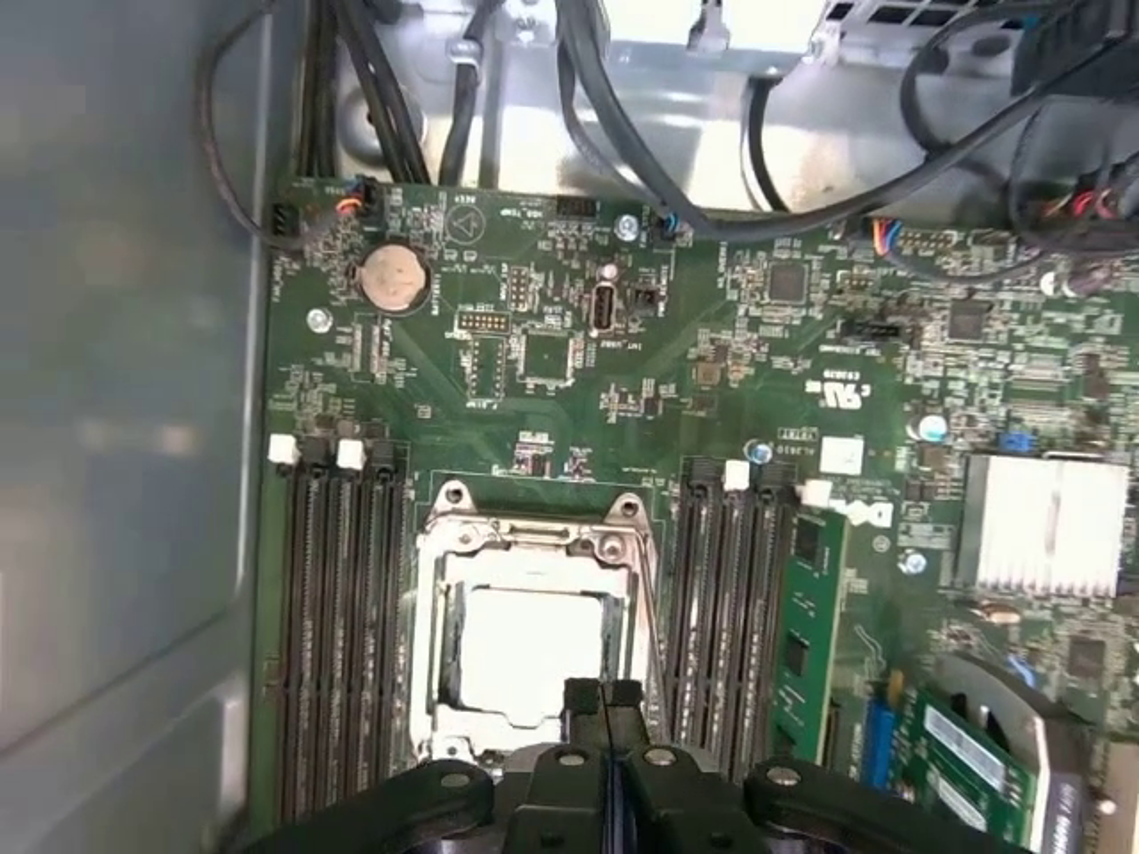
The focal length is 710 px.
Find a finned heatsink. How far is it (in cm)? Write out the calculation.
Pixel: (1042, 523)
Opposite edges: (963, 517), (1122, 534)
Span in the image = sqrt((1122 - 963)^2 + (534 - 517)^2) = 160 px
Physical span ≈ 4.8 cm
Depth = focal length * physical span / span in the image = 710 * 4.8 / 160 = 21.3 cm
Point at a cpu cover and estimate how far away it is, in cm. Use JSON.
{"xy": [533, 531], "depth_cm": 22.1}
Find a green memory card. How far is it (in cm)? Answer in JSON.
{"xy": [814, 643], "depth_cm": 20.2}
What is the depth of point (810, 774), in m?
0.103
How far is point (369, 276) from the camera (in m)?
0.217
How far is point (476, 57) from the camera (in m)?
0.229
